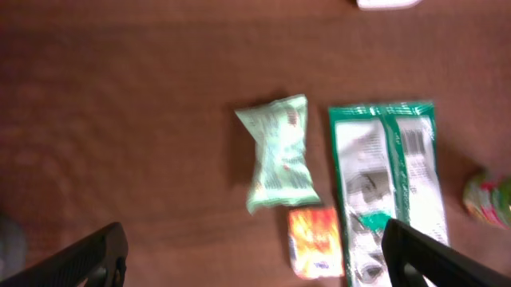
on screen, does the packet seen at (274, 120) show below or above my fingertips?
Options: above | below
above
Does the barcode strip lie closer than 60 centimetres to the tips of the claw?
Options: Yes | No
Yes
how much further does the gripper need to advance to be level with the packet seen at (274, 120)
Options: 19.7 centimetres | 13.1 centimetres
19.7 centimetres
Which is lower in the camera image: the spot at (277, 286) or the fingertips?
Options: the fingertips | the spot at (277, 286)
the spot at (277, 286)
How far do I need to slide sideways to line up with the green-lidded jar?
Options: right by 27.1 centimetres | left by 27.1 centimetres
right by 27.1 centimetres
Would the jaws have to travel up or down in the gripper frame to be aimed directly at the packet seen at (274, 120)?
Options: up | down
down
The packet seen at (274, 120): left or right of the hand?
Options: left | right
right
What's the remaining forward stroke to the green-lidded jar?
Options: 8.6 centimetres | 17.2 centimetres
17.2 centimetres
